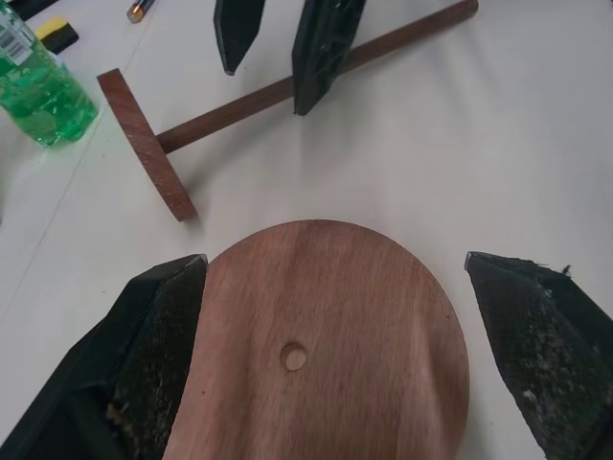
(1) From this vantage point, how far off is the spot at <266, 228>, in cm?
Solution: 20.1
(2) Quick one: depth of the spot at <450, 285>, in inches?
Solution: 6.8
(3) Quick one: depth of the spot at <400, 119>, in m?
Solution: 0.232
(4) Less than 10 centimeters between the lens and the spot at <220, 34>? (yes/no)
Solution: no
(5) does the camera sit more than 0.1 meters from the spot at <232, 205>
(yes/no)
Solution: yes
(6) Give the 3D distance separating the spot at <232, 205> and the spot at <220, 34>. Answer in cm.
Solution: 9.9
